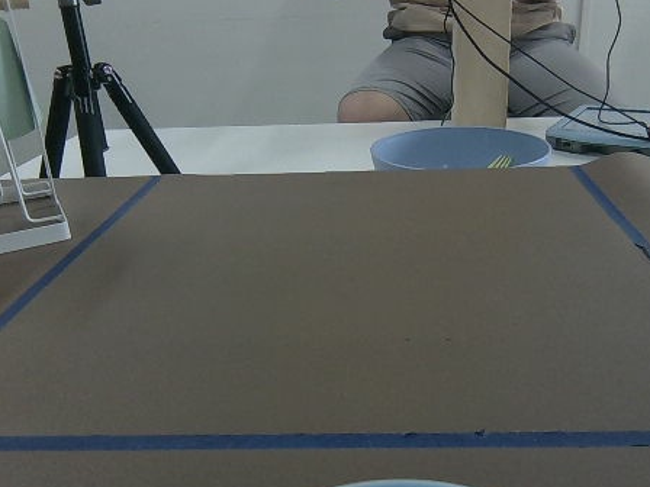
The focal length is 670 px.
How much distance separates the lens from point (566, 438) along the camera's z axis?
279 millimetres

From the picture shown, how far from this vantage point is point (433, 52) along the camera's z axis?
4.944 feet

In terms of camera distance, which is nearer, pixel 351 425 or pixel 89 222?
pixel 351 425

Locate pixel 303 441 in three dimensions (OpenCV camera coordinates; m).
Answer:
(-0.009, 0.086, 0.290)

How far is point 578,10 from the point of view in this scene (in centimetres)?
234.5

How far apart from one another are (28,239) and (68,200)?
0.363 feet

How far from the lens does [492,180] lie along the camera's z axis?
60.6 cm

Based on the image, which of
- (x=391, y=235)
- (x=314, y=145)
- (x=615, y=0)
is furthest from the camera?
(x=615, y=0)

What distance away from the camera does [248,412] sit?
31.2 centimetres

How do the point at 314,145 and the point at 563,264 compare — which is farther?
the point at 314,145

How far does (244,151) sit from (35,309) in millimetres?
759

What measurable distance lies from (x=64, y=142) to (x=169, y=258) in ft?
1.541

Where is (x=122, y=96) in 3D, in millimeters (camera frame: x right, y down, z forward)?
(-246, -179, 850)

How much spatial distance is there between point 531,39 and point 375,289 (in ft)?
4.267

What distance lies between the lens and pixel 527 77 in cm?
146.0

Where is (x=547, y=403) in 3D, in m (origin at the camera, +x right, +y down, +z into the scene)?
(0.102, 0.074, 0.301)

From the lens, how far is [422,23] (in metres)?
1.569

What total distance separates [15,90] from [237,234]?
0.199 m

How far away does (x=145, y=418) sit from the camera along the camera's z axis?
0.314m

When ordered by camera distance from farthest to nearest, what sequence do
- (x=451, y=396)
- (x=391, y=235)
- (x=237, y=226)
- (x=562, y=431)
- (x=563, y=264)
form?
(x=237, y=226) → (x=391, y=235) → (x=563, y=264) → (x=451, y=396) → (x=562, y=431)

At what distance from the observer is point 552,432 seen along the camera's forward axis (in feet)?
0.926

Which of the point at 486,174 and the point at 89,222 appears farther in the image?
the point at 486,174

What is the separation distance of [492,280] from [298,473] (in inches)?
7.94
